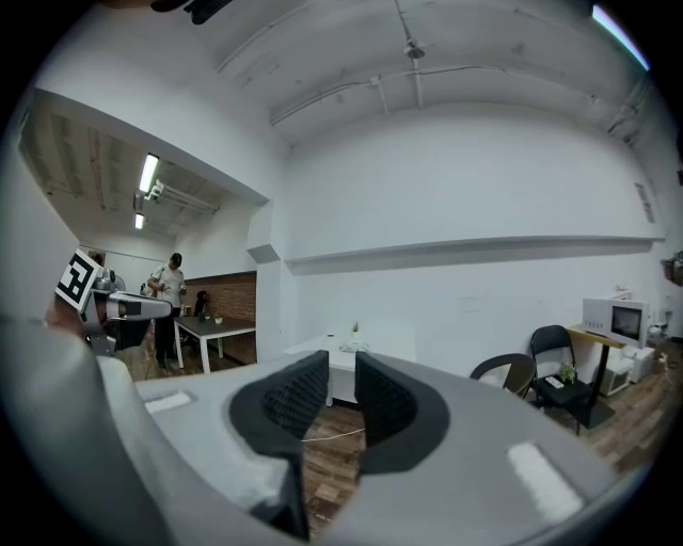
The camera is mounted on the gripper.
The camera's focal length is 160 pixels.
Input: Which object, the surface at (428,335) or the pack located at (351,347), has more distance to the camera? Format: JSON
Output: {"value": "surface at (428,335)"}
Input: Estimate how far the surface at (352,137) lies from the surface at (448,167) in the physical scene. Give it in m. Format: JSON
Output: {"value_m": 1.111}
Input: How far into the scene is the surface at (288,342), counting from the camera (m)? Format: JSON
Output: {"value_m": 1.581}
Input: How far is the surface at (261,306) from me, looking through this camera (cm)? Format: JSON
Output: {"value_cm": 166.9}
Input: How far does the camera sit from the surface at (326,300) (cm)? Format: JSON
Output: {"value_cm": 156.1}
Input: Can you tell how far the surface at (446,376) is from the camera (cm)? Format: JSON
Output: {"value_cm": 6.5}
